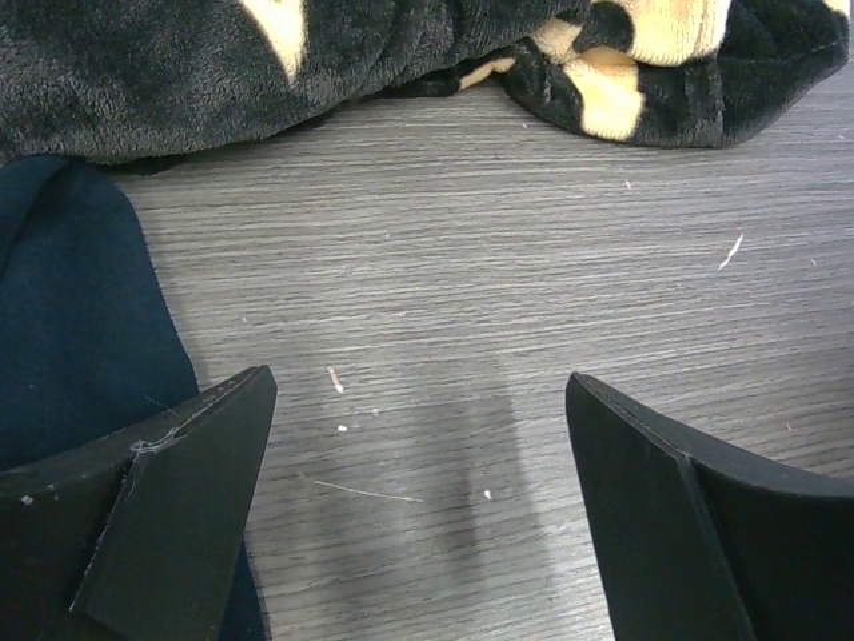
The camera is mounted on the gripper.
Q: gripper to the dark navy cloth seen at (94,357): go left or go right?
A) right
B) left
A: B
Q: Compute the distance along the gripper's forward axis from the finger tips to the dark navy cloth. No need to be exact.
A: 1 centimeter.
